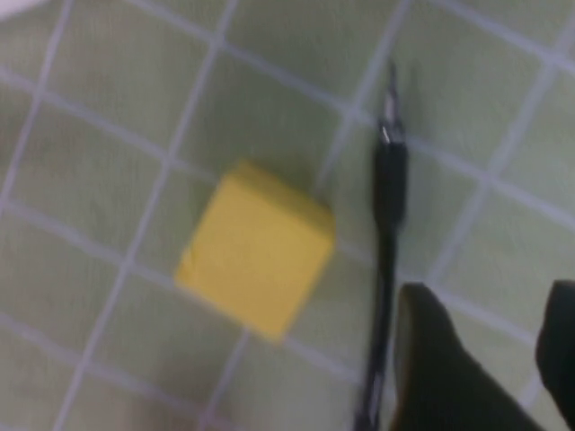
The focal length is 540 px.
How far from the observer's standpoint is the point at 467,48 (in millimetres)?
178

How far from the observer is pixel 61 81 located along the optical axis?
186 mm

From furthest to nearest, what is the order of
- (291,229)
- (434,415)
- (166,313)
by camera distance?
1. (166,313)
2. (291,229)
3. (434,415)

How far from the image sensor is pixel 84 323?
7.94 inches

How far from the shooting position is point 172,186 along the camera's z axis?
0.19 metres

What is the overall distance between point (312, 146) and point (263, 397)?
0.312 ft

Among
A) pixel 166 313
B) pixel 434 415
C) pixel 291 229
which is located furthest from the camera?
pixel 166 313

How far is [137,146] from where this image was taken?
18.8cm

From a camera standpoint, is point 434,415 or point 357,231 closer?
point 434,415

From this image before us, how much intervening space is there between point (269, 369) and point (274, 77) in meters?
0.10

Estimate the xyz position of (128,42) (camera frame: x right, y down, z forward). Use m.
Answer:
(-0.051, -0.060, 0.182)

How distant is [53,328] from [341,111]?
0.13 metres

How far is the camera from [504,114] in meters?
0.18

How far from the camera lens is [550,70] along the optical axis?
6.99 inches

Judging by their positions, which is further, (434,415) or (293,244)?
(293,244)

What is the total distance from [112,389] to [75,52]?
0.12 metres

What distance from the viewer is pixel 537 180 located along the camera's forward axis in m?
0.18

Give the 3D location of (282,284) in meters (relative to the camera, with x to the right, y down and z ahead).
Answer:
(0.001, 0.019, 0.161)

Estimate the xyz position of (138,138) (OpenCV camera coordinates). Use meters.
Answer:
(-0.049, -0.029, 0.187)

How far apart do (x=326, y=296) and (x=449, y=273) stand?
0.04 meters

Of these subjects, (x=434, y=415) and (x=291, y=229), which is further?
(x=291, y=229)

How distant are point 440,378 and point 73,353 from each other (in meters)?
0.16

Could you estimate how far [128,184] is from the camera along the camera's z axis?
7.51 inches
